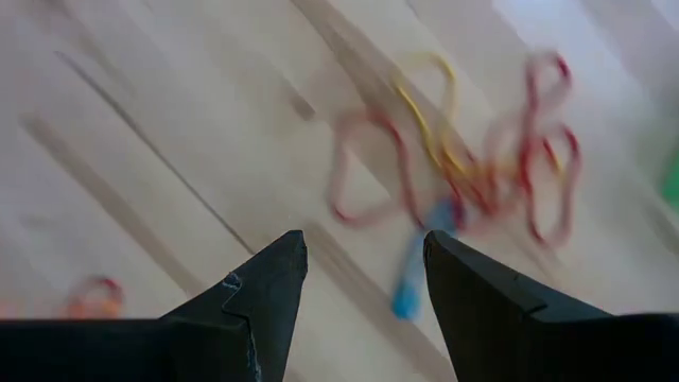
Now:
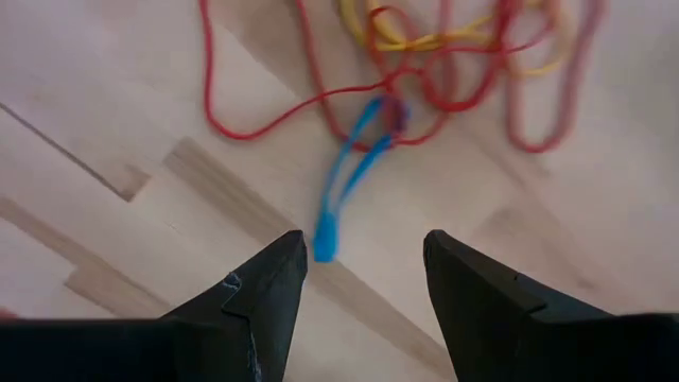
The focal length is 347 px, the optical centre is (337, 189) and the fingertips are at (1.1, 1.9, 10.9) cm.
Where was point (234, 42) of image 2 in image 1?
[357, 162]
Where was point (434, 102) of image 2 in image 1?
[483, 206]
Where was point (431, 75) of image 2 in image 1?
[480, 189]
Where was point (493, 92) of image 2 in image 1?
[519, 201]
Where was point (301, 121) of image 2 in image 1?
[395, 215]
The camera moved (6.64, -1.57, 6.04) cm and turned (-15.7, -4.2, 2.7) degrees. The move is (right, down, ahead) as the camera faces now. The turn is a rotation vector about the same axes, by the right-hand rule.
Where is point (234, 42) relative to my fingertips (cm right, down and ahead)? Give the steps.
In image 1: (357, 162)
Lens distortion: small
Corrected for the turn = (357, 162) rotated by (15.7, 4.2, -2.7) degrees = (381, 59)
Disparity in x = 381 - 234 = 147 px
Pixels from centre = 381 - 337 = 44 px
Depth = (focal length × move right - pixels from centre × move ahead) / disparity = (347 × 6.64 - 44 × 6.04) / 147 = (2304.08 - 265.76) / 147 = 2038.32 / 147 = 13.9 cm
Right of the camera = (x - centre x) × depth / focal length = (234 - 337) × 13.9 / 347 = -4.1 cm
Down from the camera = (y - centre y) × depth / focal length = (42 - 189) × 13.9 / 347 = -5.9 cm
Offset = (right, down, depth) - fingertips = (-4.1, -5.9, 13.9) - (1.1, 1.9, 10.9) = (-5.2, -7.8, 3.0) cm
Between the fingers? no
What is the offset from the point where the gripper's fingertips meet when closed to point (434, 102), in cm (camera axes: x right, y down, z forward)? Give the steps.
In image 1: (483, 206)
Lens distortion: small
Corrected for the turn = (483, 206) rotated by (15.7, 4.2, -2.7) degrees = (517, 100)
Disparity in x = 517 - 434 = 83 px
Pixels from centre = 517 - 337 = 180 px
Depth = (focal length × move right - pixels from centre × move ahead) / disparity = (347 × 6.64 - 180 × 6.04) / 83 = (2304.08 - 1087.2) / 83 = 1216.88 / 83 = 14.7 cm
Right of the camera = (x - centre x) × depth / focal length = (434 - 337) × 14.7 / 347 = 4.1 cm
Down from the camera = (y - centre y) × depth / focal length = (102 - 189) × 14.7 / 347 = -3.7 cm
Offset = (right, down, depth) - fingertips = (4.1, -3.7, 14.7) - (1.1, 1.9, 10.9) = (3.0, -5.6, 3.8) cm
Between the fingers? no
